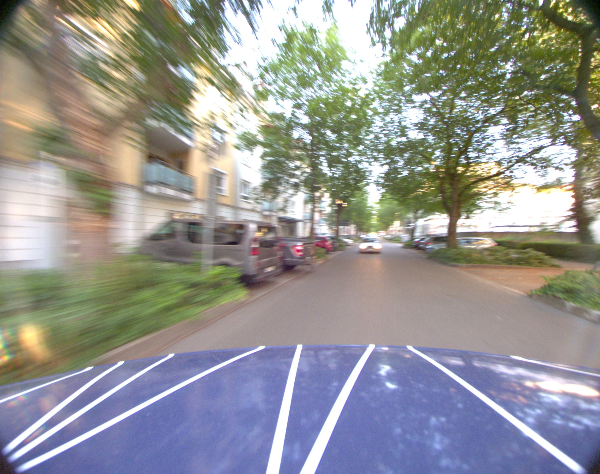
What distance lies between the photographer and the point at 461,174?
12526 mm

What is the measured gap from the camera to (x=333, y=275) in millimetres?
9085

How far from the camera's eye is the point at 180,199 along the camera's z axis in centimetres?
1049

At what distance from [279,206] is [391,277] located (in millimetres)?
16015

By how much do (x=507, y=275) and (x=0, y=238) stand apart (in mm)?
17242

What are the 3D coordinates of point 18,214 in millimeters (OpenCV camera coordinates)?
(-7955, -630, 6019)

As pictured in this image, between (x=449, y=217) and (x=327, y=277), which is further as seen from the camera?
(x=449, y=217)

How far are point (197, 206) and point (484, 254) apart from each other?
1687cm

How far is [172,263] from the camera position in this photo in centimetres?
619

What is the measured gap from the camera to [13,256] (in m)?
5.92

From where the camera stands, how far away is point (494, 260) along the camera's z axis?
38.0 ft

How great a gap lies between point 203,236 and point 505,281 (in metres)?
10.5

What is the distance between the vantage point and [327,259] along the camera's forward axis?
13888 mm

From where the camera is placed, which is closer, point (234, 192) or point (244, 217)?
point (234, 192)

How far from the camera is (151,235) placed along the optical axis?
6.56 m

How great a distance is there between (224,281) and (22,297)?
9.57ft

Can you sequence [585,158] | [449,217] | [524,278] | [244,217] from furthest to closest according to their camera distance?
1. [244,217]
2. [449,217]
3. [524,278]
4. [585,158]

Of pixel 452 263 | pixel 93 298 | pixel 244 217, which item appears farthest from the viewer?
pixel 244 217

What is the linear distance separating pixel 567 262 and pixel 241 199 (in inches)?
816

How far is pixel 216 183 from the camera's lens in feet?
15.4

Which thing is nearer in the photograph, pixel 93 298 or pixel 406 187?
pixel 93 298

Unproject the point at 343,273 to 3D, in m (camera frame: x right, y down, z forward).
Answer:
(1.94, 1.64, 9.56)

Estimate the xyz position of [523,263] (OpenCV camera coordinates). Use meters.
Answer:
(10.77, 1.29, 10.35)
